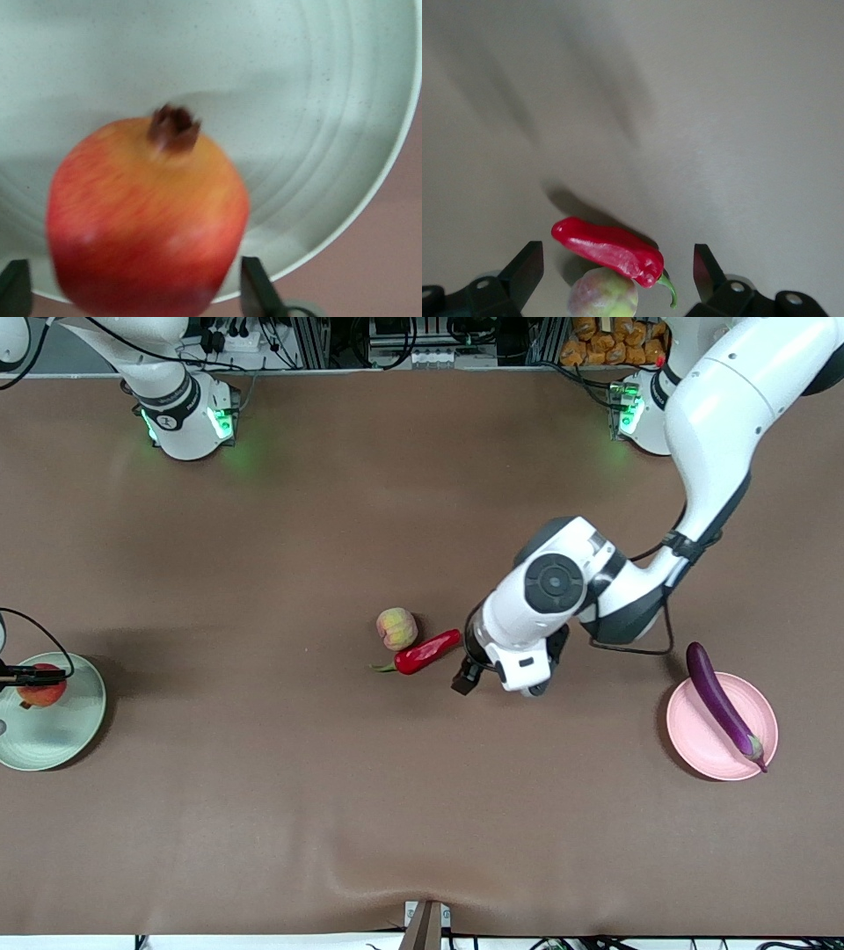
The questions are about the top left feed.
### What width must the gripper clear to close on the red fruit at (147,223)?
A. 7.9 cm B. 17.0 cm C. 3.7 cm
A

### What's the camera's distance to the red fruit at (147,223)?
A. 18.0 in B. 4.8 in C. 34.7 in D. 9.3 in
B

